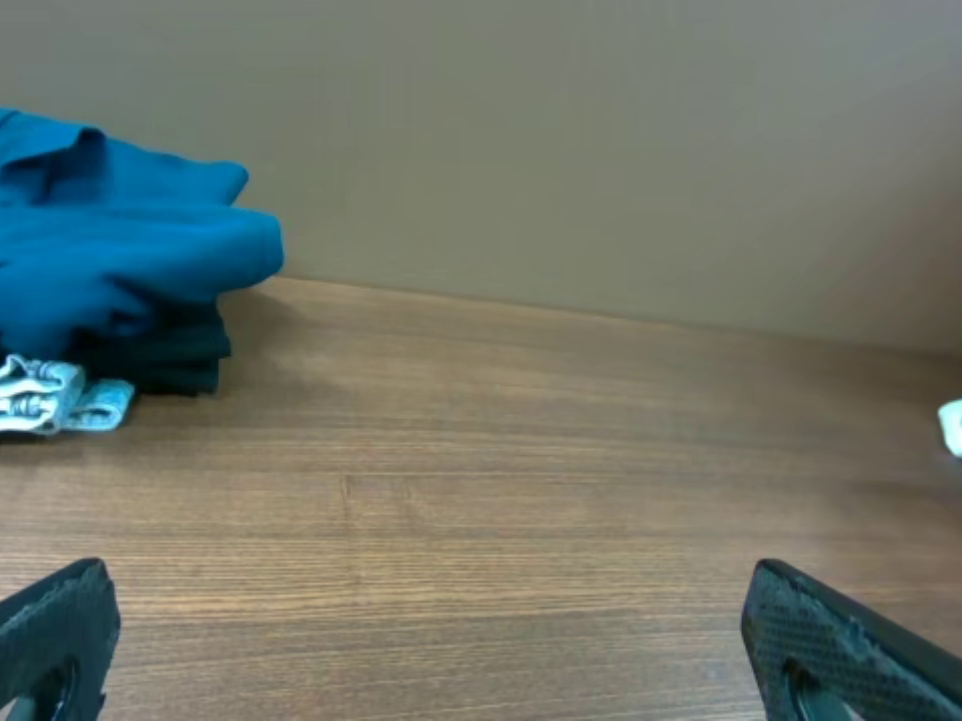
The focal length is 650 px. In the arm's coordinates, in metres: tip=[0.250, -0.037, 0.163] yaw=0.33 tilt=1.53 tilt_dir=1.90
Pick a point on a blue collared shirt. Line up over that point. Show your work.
Blue collared shirt: pixel (55, 231)
Where the gripper would land: below the picture
Error right in the picture ≈ -0.199 m
Error up in the picture ≈ 0.278 m
Picture right, in the arm's axes = (cos(yaw), sin(yaw)) = (cos(0.33), sin(0.33)) = (0.946, 0.324)
Picture up, in the arm's axes = (-sin(yaw), cos(yaw)) = (-0.324, 0.946)
Move = error right · picture right + error up · picture up = -0.199 · (0.946, 0.324) + 0.278 · (-0.324, 0.946) = (-0.278, 0.199) m
Target = tip + move = (0.250, -0.037) + (-0.278, 0.199) = (-0.028, 0.162) m
Distance to move = √((-0.278)² + 0.199²) = 0.342 m
Already lined up (within 0.02 m)? 0.342 ≥ 0.02, so no
